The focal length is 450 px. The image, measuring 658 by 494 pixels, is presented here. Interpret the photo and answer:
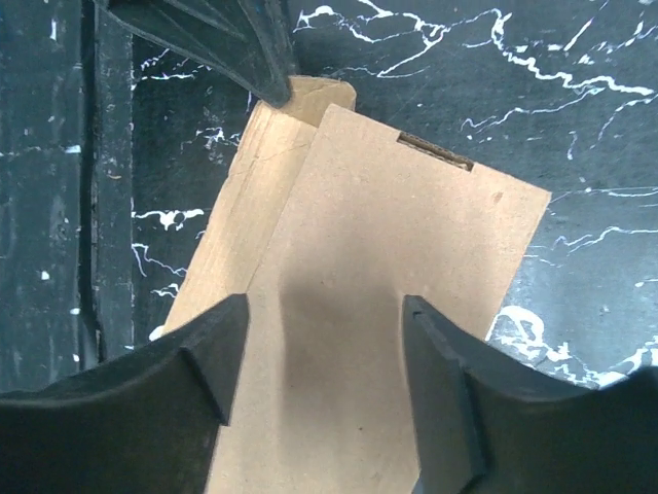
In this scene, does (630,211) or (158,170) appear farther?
(158,170)

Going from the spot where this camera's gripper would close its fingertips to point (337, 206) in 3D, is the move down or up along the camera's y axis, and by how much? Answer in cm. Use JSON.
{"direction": "up", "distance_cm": 3.5}

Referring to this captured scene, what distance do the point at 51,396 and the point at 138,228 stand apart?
8.10 inches

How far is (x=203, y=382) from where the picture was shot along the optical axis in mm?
101

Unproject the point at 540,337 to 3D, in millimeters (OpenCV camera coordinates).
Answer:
(98, 42, 202)

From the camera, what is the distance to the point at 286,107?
212mm

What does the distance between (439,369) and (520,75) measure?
0.572ft

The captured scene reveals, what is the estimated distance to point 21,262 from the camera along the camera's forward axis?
0.275 meters

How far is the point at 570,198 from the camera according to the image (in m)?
0.202

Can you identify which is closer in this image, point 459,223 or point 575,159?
point 459,223

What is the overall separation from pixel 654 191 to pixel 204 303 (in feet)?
0.711

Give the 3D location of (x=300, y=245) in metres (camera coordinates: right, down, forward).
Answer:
(-0.011, -0.001, 0.177)

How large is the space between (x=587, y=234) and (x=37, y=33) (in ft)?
1.097

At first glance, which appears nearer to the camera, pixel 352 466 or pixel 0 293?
pixel 352 466

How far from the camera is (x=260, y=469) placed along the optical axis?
0.582 feet

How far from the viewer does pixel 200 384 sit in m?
0.100

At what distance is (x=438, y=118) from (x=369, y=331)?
0.374 feet

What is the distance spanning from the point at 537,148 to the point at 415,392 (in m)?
0.143

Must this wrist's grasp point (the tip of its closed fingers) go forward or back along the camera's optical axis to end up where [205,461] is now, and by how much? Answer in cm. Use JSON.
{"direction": "back", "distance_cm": 4.6}

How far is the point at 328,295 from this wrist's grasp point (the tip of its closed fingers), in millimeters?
24

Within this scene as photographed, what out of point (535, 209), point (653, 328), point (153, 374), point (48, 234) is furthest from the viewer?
point (48, 234)

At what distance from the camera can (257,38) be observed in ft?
0.584

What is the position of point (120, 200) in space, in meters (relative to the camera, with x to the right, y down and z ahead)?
(-0.120, -0.027, 0.260)

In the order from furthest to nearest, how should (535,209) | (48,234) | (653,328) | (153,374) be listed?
(48,234) → (653,328) → (535,209) → (153,374)

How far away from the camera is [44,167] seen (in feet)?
0.902

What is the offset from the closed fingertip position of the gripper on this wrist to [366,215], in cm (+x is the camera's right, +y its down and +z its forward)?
(1.7, -3.1, 2.2)

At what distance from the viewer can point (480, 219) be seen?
0.162 metres
